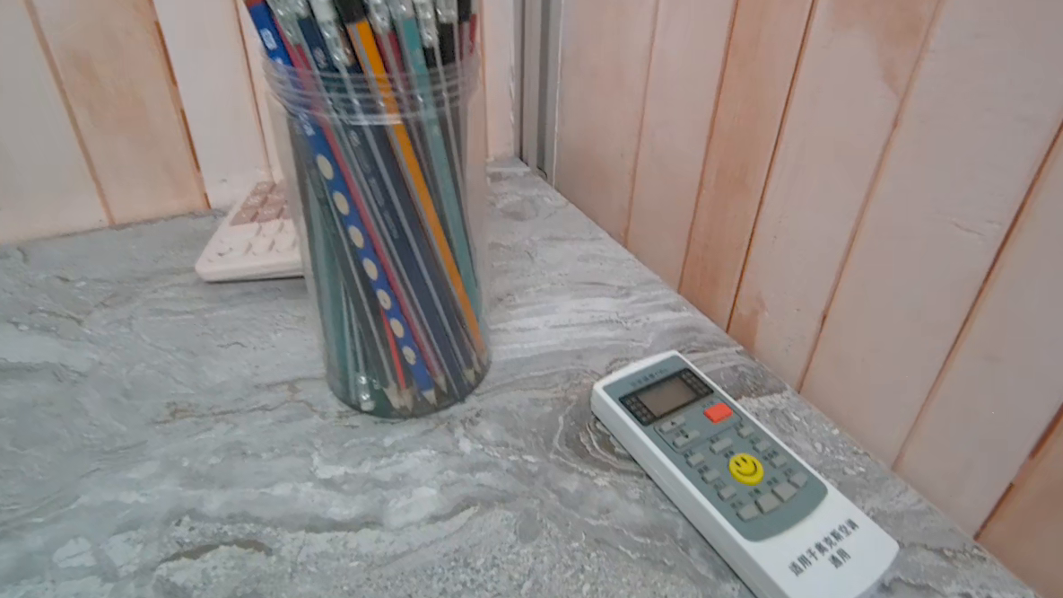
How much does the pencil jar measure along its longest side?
approximately 15.6 cm

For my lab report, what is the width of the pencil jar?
approximately 7.7 cm

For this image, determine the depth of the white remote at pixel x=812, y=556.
approximately 22.2 cm

